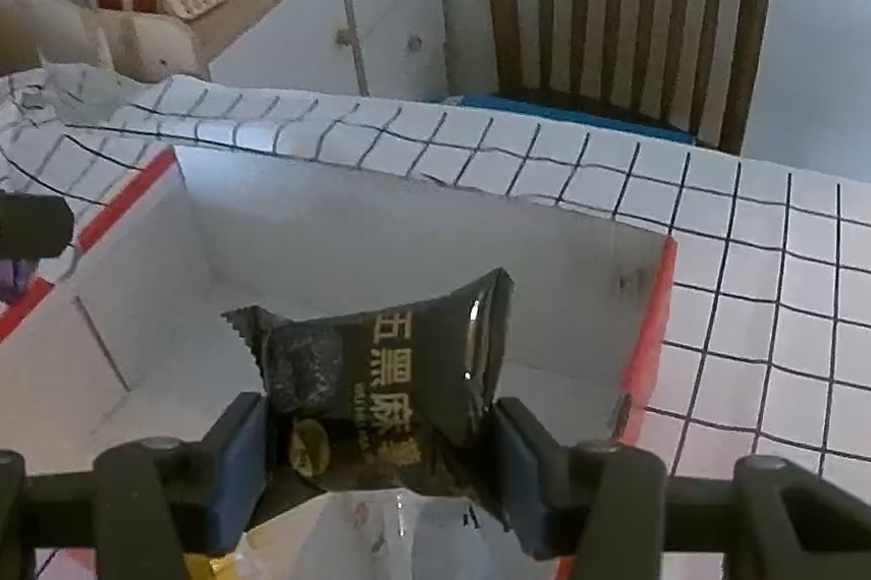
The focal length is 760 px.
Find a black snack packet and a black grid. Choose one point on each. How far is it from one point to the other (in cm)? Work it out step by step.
Black snack packet: pixel (377, 398), depth: about 12.9 cm
Black grid: pixel (853, 330), depth: about 37.1 cm
Offset in the image plane: about 27.0 cm
Depth offset = 37.1 - 12.9 = 24.2 cm
Distance = sqrt(offset in the image plane^2 + depth offset^2) = sqrt(27.0^2 + 24.2^2) = 36.3 cm
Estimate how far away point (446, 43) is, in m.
1.235
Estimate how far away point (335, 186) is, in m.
0.377
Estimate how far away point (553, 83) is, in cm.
118.0
